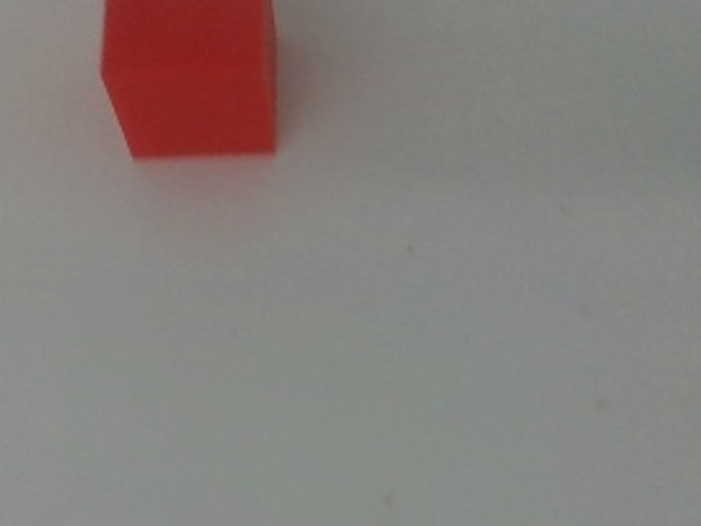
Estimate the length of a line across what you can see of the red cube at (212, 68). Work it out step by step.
Physical size ≈ 5.5 cm
Edge pixels: (102, 68), (275, 68)
Size in pixels = 275 - 102 = 173 px
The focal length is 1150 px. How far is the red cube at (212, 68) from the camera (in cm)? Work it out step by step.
Depth = focal length × physical size / size in pixels = 1150 × 5.5 / 173 = 36.6 cm
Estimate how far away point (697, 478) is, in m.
0.352
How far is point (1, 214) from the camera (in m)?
0.418
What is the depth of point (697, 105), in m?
0.400
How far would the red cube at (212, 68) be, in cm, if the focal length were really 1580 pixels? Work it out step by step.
Depth = focal length × physical size / size in pixels = 1580 × 5.5 / 173 = 50.2 cm
